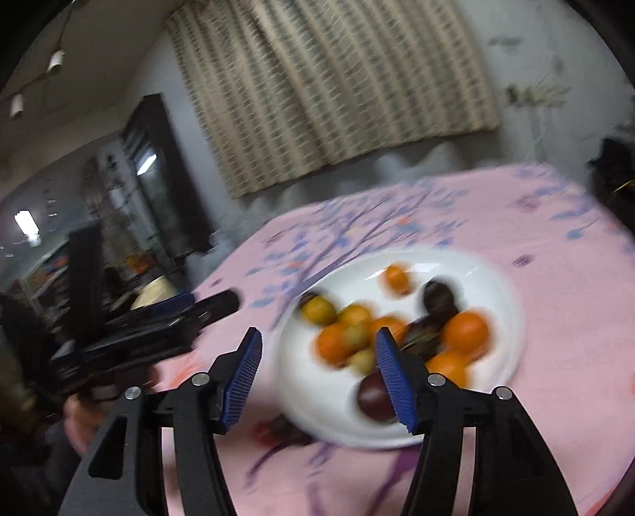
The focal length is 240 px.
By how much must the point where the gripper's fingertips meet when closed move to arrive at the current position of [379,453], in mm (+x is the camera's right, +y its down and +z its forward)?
(47, 108, 20)

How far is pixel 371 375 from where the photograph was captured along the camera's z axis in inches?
6.76

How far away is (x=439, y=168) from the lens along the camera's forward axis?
3.065 ft

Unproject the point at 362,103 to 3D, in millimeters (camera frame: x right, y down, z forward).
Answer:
(193, -735, 881)

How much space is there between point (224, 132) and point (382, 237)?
1231 mm

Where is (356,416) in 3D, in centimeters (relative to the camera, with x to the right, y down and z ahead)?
(3.2, 12.4, 17.9)

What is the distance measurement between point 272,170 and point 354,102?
57.0 cm

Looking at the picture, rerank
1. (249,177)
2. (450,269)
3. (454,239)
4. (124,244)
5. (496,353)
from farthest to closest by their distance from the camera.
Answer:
(124,244) → (249,177) → (454,239) → (450,269) → (496,353)

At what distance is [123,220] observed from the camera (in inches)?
71.40

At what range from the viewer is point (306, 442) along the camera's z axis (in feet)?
0.571

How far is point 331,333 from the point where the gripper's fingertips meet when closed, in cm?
10.8

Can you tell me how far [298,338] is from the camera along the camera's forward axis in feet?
0.926

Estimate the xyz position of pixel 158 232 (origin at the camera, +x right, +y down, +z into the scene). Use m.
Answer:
(-1.334, -0.321, 1.706)

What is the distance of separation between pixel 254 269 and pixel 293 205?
882 mm

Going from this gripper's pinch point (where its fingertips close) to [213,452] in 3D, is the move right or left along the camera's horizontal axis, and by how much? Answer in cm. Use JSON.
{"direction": "left", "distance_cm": 3.0}

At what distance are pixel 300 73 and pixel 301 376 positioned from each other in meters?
1.058

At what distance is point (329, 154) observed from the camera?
97.1 centimetres

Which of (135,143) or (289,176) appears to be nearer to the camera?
(289,176)

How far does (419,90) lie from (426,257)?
88.9cm

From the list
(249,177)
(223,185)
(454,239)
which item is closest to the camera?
(454,239)

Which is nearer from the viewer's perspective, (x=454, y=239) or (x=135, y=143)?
(x=454, y=239)

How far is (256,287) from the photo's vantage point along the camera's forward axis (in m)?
0.468

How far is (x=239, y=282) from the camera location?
51.7cm

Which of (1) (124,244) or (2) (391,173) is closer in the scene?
(2) (391,173)

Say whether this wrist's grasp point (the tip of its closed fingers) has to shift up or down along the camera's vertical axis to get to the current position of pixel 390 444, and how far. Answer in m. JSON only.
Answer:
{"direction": "down", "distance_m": 0.077}

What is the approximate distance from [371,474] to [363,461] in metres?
0.014

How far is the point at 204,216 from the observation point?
162.7 centimetres
